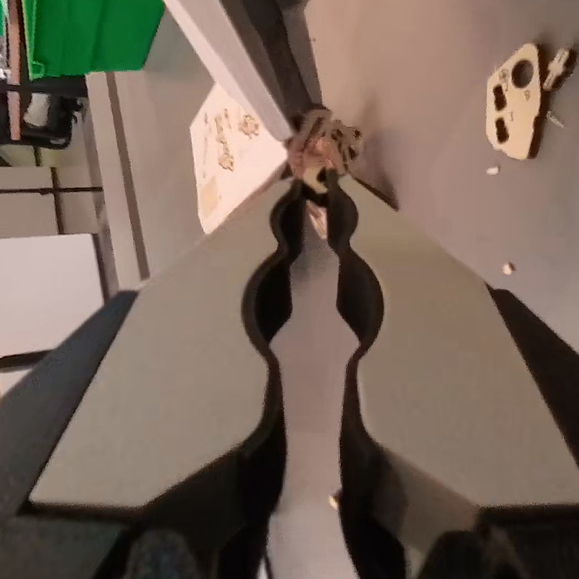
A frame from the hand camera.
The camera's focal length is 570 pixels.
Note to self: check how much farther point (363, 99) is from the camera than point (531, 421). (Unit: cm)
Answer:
around 15.9 cm
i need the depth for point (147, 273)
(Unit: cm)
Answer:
around 62.9 cm
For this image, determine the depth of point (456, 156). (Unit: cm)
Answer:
around 18.9 cm
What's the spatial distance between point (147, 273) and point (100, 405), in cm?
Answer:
around 56.7 cm
